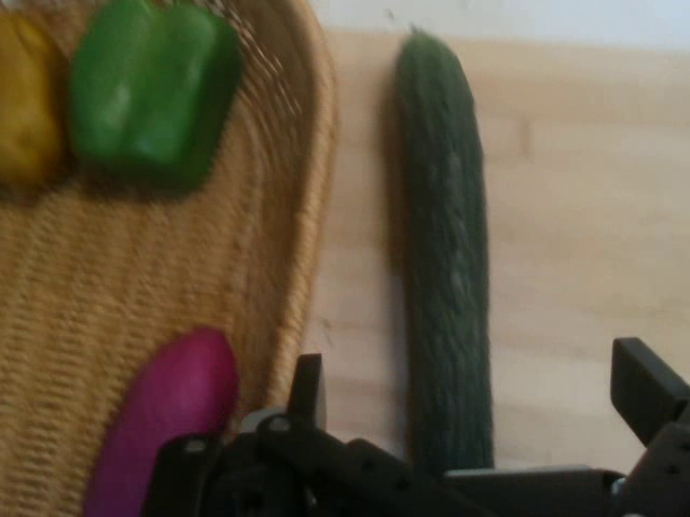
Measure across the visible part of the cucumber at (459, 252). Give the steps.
Physical span: about 3.7 cm
Edge pixels: (407, 255), (488, 251)
Span in pixels = sqrt((488 - 407)^2 + (255 - 251)^2) = 81 px
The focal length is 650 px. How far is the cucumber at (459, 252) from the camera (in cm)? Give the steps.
Distance = focal length * physical span / span in pixels = 650 * 3.7 / 81 = 29.7 cm
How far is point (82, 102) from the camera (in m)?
0.288
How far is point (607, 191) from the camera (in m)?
0.319
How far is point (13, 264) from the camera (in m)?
0.328
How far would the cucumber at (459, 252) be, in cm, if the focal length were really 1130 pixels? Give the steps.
Distance = focal length * physical span / span in pixels = 1130 * 3.7 / 81 = 51.6 cm
